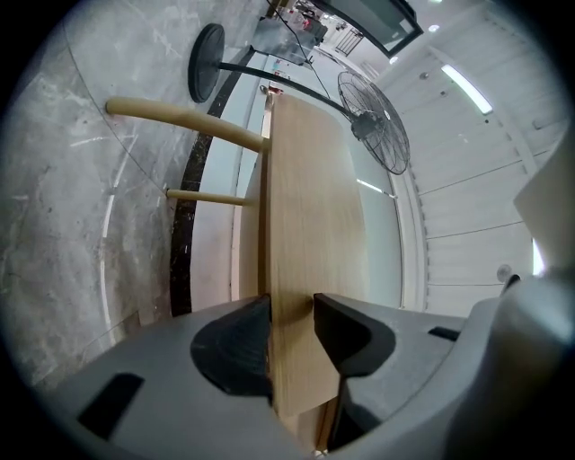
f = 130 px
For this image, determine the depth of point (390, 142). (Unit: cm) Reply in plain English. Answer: The range from the camera to point (390, 142) is 191 centimeters.
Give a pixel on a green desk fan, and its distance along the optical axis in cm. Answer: There isn't a green desk fan in this view.
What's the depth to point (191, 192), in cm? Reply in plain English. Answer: The camera sees point (191, 192) at a depth of 44 centimeters.
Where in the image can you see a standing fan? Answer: (378, 121)
